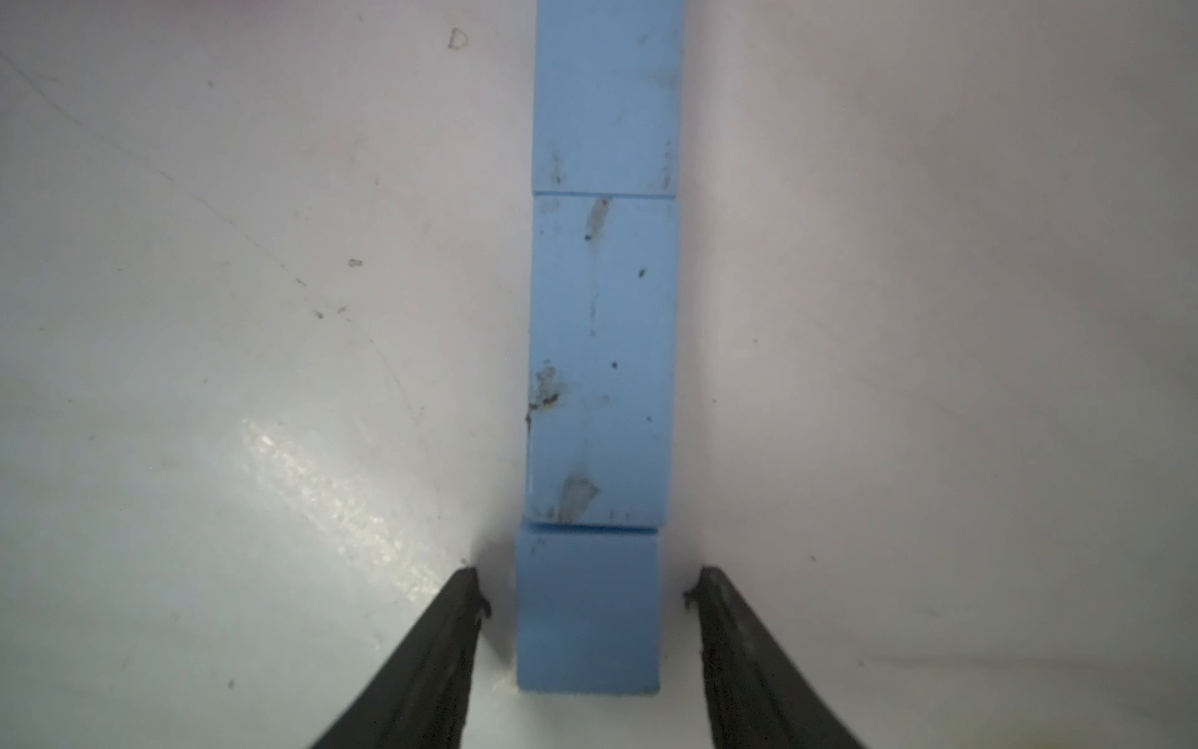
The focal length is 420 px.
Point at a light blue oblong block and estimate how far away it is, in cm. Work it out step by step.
Pixel: (605, 243)
Opposite edges: (529, 359), (674, 364)
Size in pixels = √((674 - 529)² + (364 - 359)²) = 145 px
True size ≈ 2.8 cm
Depth = focal length · true size / size in pixels = 420 · 2.8 / 145 = 8.1 cm
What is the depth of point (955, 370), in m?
0.096
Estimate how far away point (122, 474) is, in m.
0.095
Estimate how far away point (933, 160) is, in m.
0.095
